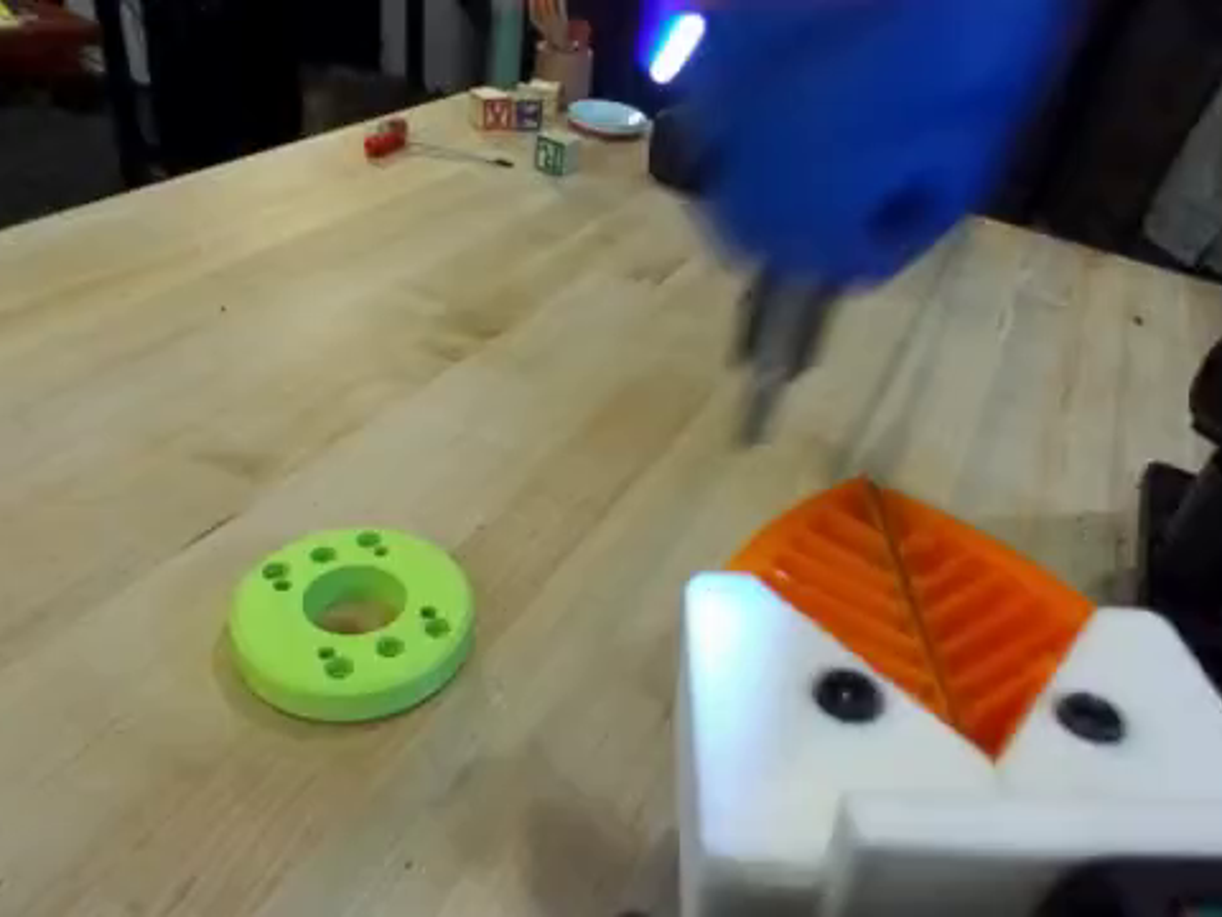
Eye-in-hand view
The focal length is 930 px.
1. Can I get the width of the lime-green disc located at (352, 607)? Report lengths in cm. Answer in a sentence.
The lime-green disc located at (352, 607) has a width of 9 cm.
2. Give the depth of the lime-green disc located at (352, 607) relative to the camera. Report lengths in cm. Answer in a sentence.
The lime-green disc located at (352, 607) appears at a camera distance of 37 cm.
